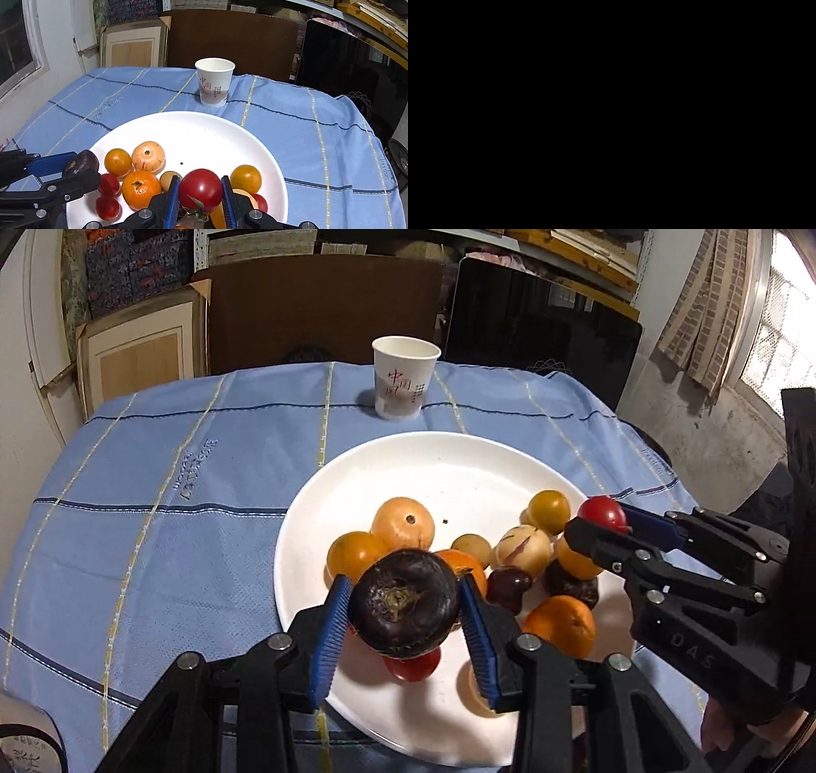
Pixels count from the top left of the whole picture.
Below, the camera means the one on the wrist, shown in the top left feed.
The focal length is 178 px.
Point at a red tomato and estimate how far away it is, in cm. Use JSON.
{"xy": [201, 190], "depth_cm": 10.2}
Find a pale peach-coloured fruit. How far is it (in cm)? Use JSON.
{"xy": [148, 156], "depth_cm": 20.8}
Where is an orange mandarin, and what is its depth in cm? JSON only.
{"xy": [139, 193], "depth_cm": 16.6}
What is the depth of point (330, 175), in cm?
21.9
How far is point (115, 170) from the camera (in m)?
0.194
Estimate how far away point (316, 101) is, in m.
0.368
